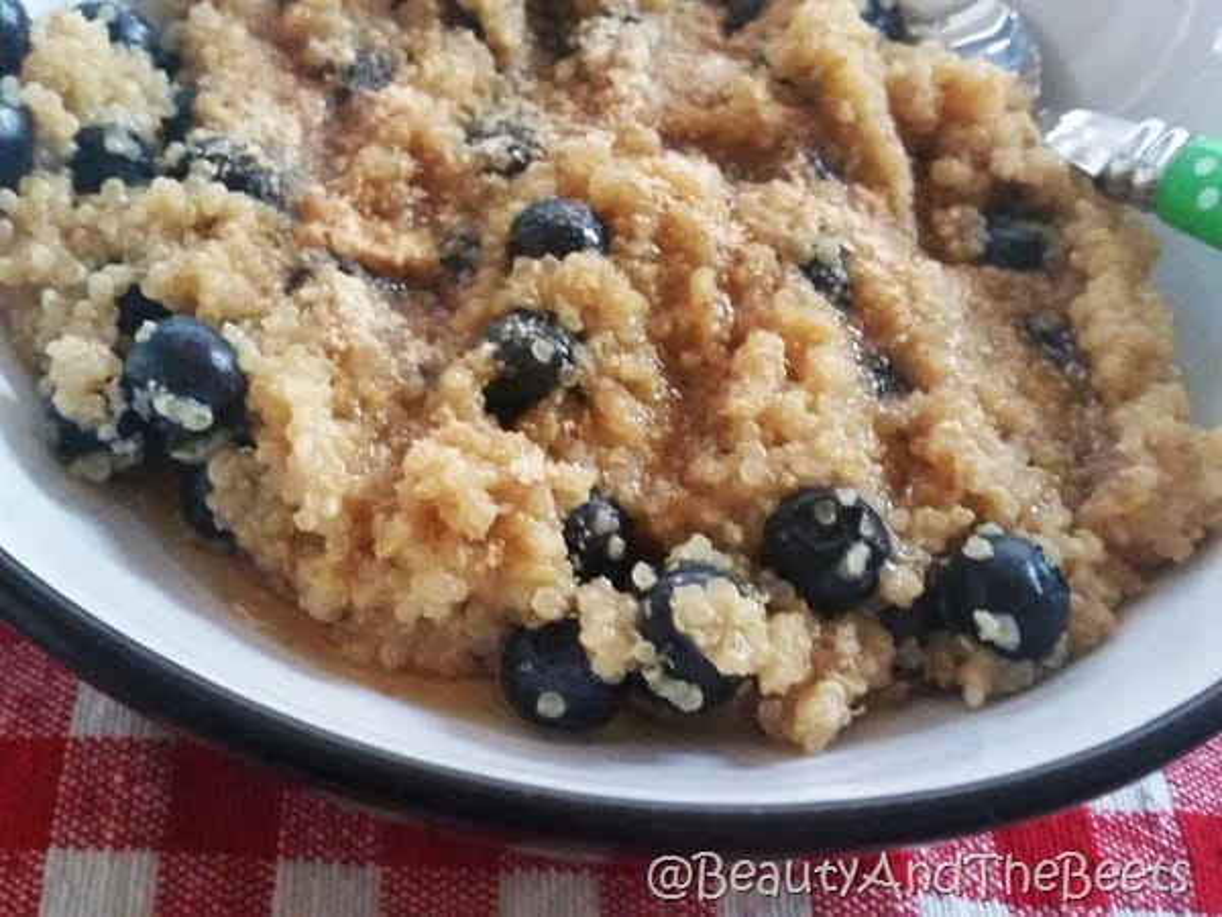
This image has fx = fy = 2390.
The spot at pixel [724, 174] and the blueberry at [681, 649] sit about 7.1cm from each other.
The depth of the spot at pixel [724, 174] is 28.7cm.
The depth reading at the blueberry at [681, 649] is 24.0cm.
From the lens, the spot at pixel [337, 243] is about 27.1cm away.
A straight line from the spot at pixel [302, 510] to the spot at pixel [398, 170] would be 5.1cm long.
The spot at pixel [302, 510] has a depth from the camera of 24.7cm.
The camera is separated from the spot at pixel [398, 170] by 27.9cm.
